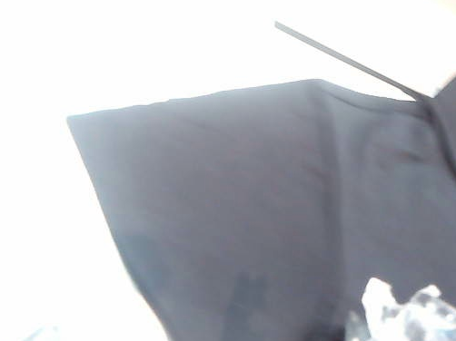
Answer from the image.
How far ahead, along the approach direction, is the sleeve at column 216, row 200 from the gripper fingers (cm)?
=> approx. 13 cm
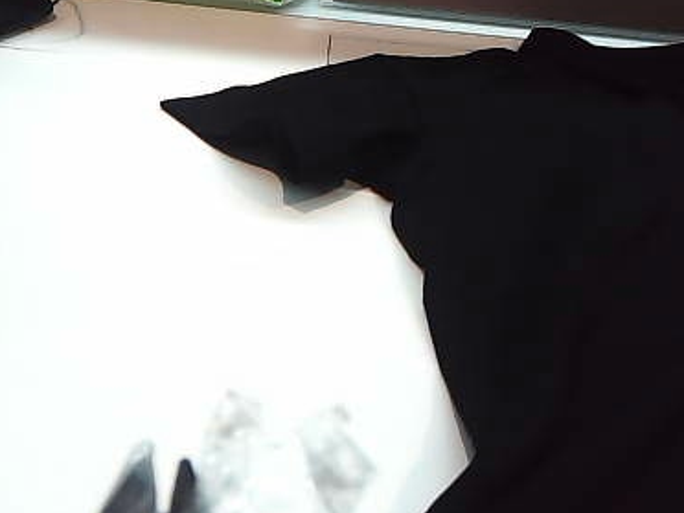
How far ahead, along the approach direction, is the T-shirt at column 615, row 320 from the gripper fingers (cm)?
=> approx. 22 cm
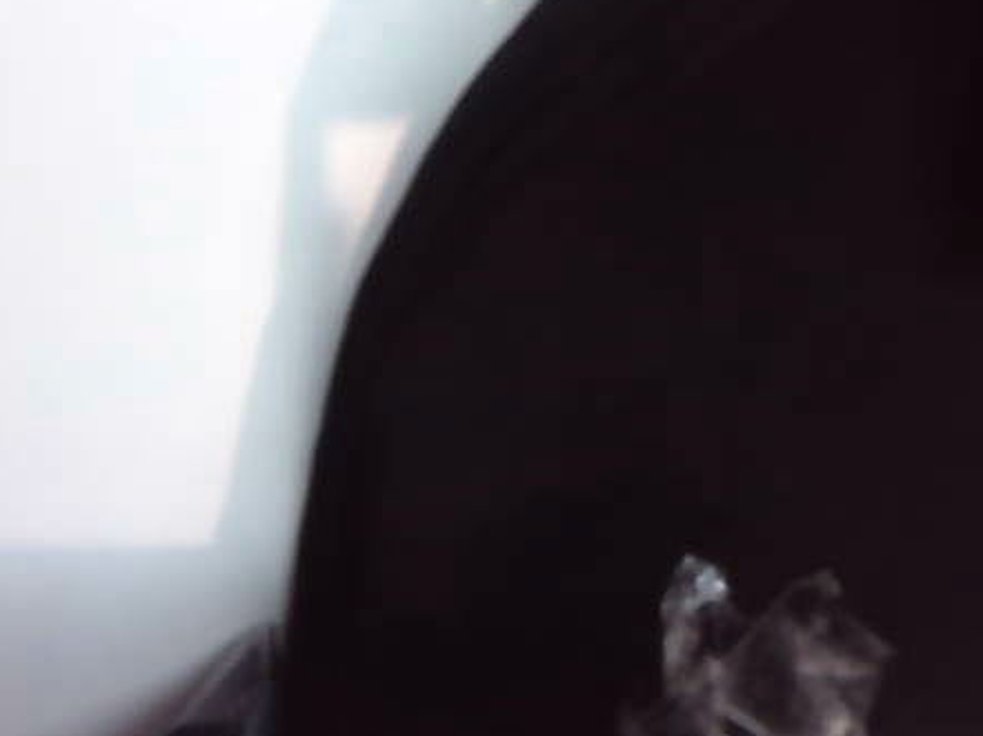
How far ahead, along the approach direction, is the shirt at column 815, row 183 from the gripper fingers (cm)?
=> approx. 5 cm
